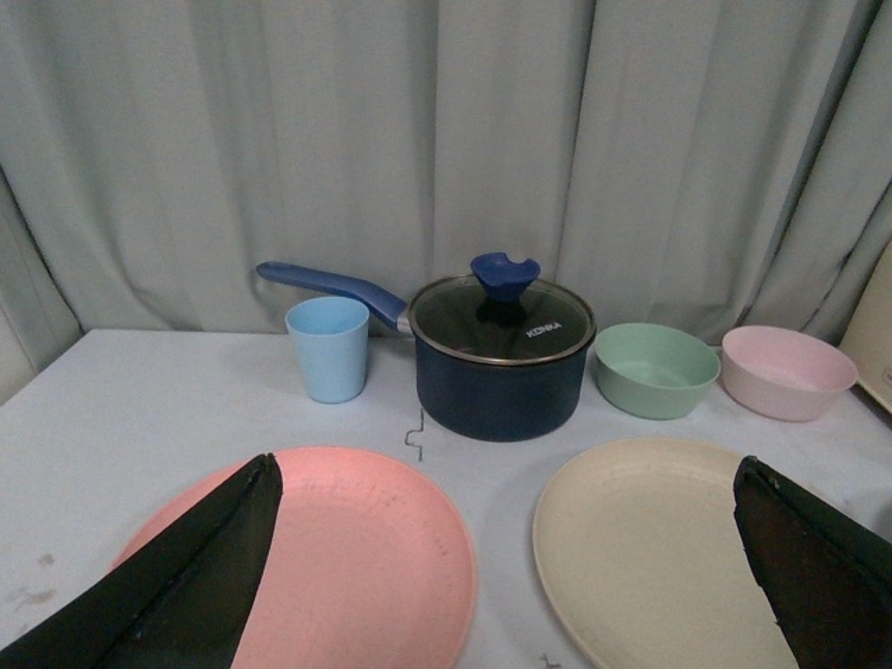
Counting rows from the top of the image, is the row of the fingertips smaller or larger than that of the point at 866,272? The row number is larger for the fingertips.
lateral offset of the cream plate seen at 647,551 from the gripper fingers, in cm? About 13.3 cm right, I think.
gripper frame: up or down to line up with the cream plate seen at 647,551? Shift down.
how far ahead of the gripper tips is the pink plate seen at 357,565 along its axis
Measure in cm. 17.9 cm.
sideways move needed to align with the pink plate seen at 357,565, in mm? Just about 70 mm left.
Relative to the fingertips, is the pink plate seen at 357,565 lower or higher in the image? In the image, the pink plate seen at 357,565 appears lower than the fingertips.
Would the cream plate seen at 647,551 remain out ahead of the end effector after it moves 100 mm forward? Yes.
